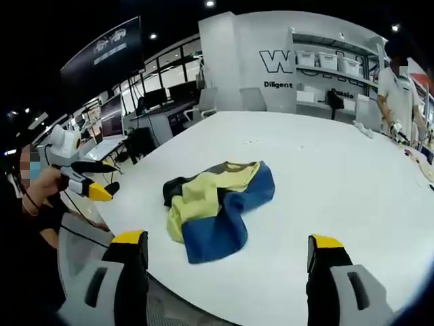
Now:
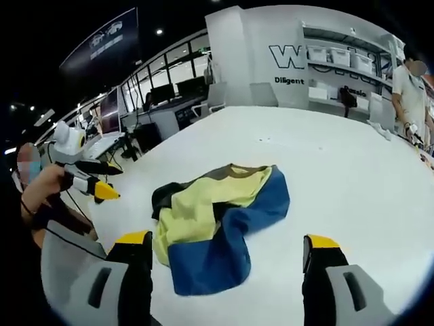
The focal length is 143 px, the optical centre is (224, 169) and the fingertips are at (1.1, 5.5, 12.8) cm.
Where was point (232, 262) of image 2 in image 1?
[233, 232]
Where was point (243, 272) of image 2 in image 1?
[241, 239]
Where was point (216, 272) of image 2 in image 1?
[221, 241]
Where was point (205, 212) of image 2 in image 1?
[211, 193]
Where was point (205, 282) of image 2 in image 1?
[213, 249]
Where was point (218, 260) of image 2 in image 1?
[222, 231]
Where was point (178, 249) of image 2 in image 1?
[190, 225]
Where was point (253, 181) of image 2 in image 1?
[245, 173]
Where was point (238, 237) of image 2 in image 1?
[236, 214]
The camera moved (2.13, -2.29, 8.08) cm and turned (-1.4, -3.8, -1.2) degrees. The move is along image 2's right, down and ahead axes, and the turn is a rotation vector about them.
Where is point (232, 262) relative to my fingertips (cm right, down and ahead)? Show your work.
Same point in image 1: (233, 232)
Lens distortion: too large to triangulate
Estimated depth ≈ 18.2 cm
Right of the camera ≈ 1.3 cm
Down from the camera ≈ 13.9 cm
Offset = (right, down, depth) - fingertips = (1.3, 13.9, 18.2) - (1.1, 5.5, 12.8) = (0.2, 8.4, 5.4) cm
Between the fingers? no
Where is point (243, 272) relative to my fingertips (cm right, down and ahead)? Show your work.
Same point in image 1: (241, 239)
Lens distortion: too large to triangulate
Estimated depth ≈ 17.0 cm
Right of the camera ≈ 2.7 cm
Down from the camera ≈ 15.0 cm
Offset = (right, down, depth) - fingertips = (2.7, 15.0, 17.0) - (1.1, 5.5, 12.8) = (1.6, 9.5, 4.2) cm
Between the fingers? no
